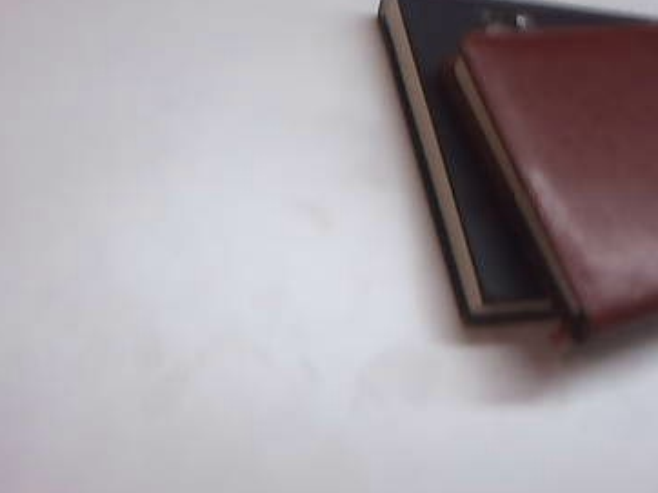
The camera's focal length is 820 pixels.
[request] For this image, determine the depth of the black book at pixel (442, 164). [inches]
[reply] Close to 14.4in.
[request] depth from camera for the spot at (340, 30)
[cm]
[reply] Depth: 41.2cm.
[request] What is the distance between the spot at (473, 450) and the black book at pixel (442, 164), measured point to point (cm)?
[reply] That's roughly 12.5cm.
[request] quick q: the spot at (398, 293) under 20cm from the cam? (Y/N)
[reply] N
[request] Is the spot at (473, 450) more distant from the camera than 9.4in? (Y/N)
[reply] Y
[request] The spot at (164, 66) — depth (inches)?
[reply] Approximately 14.4in.
